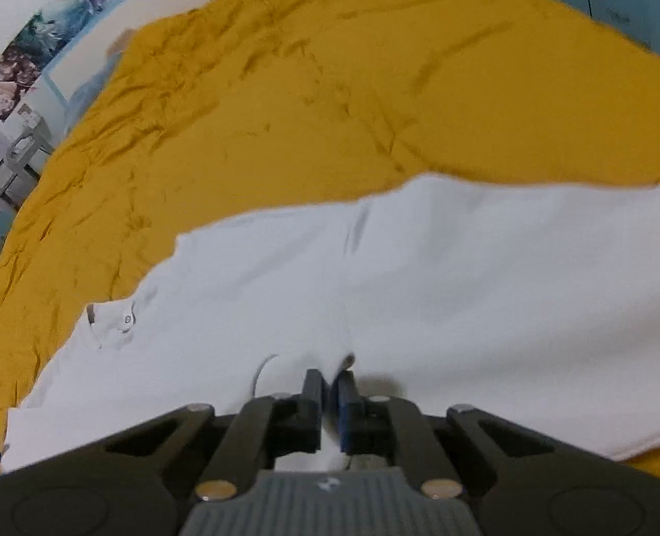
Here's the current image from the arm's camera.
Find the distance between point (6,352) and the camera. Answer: 48.5 centimeters
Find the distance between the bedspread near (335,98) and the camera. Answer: 39.4 centimeters
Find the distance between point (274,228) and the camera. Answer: 28.9 centimeters
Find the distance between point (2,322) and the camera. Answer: 59.4 centimeters
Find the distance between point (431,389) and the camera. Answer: 16.1 centimeters
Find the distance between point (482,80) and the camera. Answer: 29.6 centimeters
